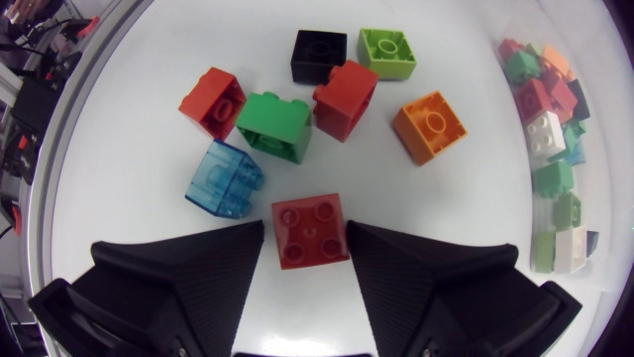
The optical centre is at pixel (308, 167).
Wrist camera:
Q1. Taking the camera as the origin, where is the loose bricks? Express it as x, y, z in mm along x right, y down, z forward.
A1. (-15, -18, 98)

